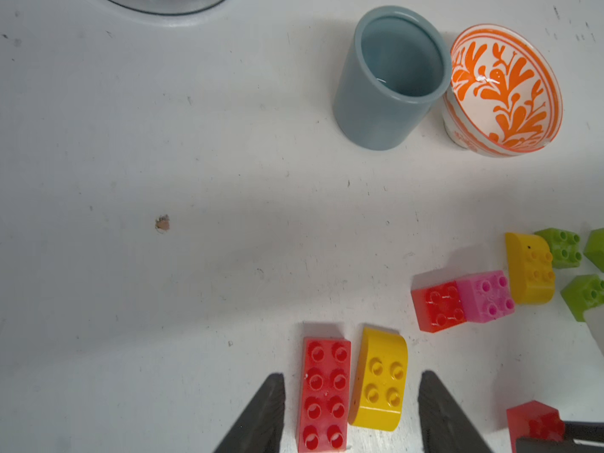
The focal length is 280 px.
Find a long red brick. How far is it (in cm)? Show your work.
Pixel: (322, 394)
Endpoints: (302, 394), (349, 397)
Span in pixels = √((349 - 302)² + (397 - 394)²) = 47 px
Physical span ≈ 3.3 cm
Depth = focal length · physical span / span in pixels = 280 · 3.3 / 47 = 19.7 cm
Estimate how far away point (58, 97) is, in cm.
21.3
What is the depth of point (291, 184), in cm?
24.0
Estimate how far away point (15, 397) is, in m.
0.169
